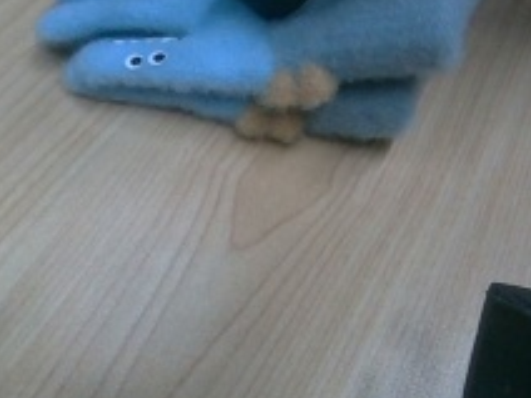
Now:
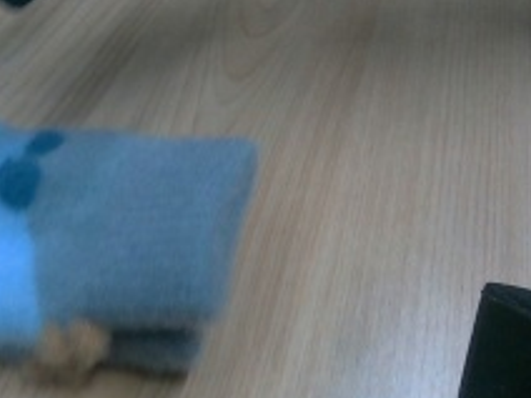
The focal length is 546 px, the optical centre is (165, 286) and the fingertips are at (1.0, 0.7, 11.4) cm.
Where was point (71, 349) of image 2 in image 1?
[300, 89]
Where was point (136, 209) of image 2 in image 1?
out of view
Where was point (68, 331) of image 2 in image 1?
[300, 73]
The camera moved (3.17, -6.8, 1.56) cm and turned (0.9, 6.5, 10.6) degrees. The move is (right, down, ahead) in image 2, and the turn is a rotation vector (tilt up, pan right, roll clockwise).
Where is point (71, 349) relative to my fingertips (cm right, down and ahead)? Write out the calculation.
In image 1: (300, 89)
Lens distortion: small
With the camera's turn undone = (300, 89) rotated by (-0.9, -6.5, -10.6) degrees = (199, 87)
Disparity in y = 87 - 349 = -262 px
Pixels from centre = 87 - 286 = -199 px
Depth = (focal length * move down - pixels from centre * move ahead) / disparity = (546 * (-6.8) - (-199) * 1.56) / (-262) = (-3712.8 - (-310.44)) / (-262) = -3402.36 / (-262) = 13.0 cm
Right of the camera = (x - centre x) * depth / focal length = (71 - 165) * 13.0 / 546 = -2.2 cm
Down from the camera = (y - centre y) * depth / focal length = (349 - 286) * 13.0 / 546 = 1.5 cm
Offset = (right, down, depth) - fingertips = (-2.2, 1.5, 13.0) - (1.0, 0.7, 11.4) = (-3.2, 0.8, 1.6) cm
Between the fingers? maybe
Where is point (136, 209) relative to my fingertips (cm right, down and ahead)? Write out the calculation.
In image 1: out of view, so can't triangulate
Estimated depth: about 13.2 cm
Right of the camera = (x - centre x) * depth / focal length = (136 - 165) * 13.2 / 546 = -0.7 cm
Down from the camera = (y - centre y) * depth / focal length = (209 - 286) * 13.2 / 546 = -1.9 cm
Offset = (right, down, depth) - fingertips = (-0.7, -1.9, 13.2) - (1.0, 0.7, 11.4) = (-1.7, -2.6, 1.8) cm
Between the fingers? no
